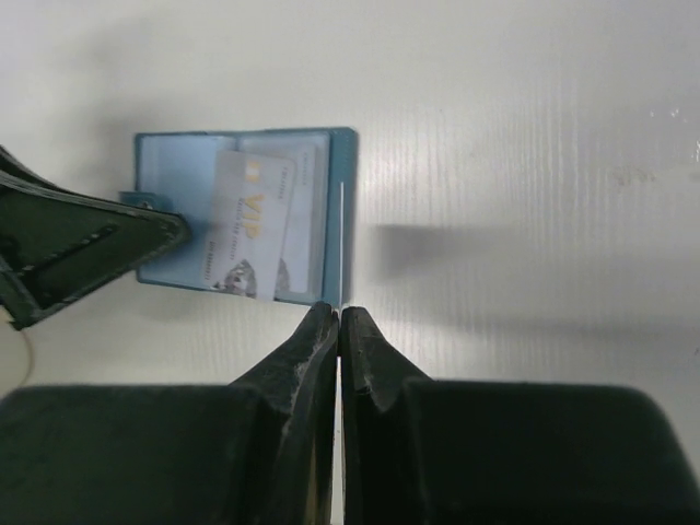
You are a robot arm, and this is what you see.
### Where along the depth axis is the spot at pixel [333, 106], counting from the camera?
24.5 centimeters

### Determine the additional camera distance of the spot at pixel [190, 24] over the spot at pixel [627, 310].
5.5 centimeters

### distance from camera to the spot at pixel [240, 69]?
26.0 centimeters

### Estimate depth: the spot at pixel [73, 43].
29.6 centimeters

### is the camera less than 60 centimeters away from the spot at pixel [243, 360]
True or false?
True

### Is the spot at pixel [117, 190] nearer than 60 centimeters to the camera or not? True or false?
True

